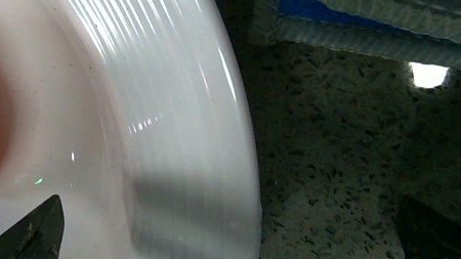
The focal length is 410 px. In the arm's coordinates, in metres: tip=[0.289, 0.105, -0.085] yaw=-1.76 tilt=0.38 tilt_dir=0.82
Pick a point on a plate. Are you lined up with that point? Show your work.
Plate: pixel (79, 14)
Spot straight below the gripper: (219, 205)
Gap right in the image ≈ -0.026 m
Gap up in the image ≈ 0.046 m
Image right, in the arm's axes = (cos(yaw), sin(yaw)) = (cos(-1.76), sin(-1.76)) = (-0.188, -0.982)
Image up, in the arm's axes = (-sin(yaw), cos(yaw)) = (0.982, -0.188)
Move = gap right × image right + gap up × image up = -0.026 × (-0.188, -0.982) + 0.046 × (0.982, -0.188) = (0.050, 0.017) m
New position = tip + move = (0.289, 0.105) + (0.050, 0.017) = (0.339, 0.122) m
Distance to move = √(0.050² + 0.017²) = 0.053 m
Lined up (within 0.02 m)? 0.053 ≥ 0.02, so no
